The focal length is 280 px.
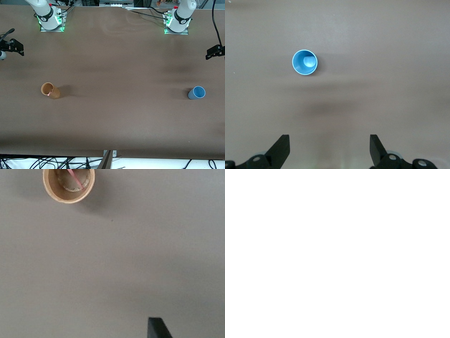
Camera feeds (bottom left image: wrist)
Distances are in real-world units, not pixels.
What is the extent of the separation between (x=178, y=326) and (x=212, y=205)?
0.272 m

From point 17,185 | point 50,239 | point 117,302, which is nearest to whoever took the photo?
point 17,185

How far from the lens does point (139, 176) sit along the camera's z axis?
21.10 inches

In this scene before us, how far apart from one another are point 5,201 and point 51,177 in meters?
0.147

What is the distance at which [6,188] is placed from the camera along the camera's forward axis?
0.527 meters

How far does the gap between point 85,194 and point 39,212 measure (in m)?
0.171

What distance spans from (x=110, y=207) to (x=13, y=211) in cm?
19.6

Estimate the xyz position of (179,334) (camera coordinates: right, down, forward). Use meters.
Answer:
(0.146, 0.175, 0.646)

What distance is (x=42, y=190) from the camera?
0.533m

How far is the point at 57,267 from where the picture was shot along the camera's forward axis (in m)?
0.584

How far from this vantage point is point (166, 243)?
22.86 inches

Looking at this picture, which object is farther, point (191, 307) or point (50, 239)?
point (191, 307)

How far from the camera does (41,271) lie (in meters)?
0.584

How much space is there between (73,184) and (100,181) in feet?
0.178

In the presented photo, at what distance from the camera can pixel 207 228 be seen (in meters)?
0.576

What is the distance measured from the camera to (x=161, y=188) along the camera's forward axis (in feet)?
1.789

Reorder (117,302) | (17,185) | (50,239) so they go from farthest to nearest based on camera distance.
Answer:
1. (117,302)
2. (50,239)
3. (17,185)

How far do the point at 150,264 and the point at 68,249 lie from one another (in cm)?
17.4

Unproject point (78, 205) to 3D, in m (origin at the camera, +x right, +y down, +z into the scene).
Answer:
(-0.068, -0.097, 0.546)

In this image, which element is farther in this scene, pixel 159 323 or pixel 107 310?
pixel 107 310

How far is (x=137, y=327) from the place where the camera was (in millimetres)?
636

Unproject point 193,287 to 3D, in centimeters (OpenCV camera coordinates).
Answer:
(17.0, 7.0, 61.4)

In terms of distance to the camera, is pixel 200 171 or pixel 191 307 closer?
pixel 200 171
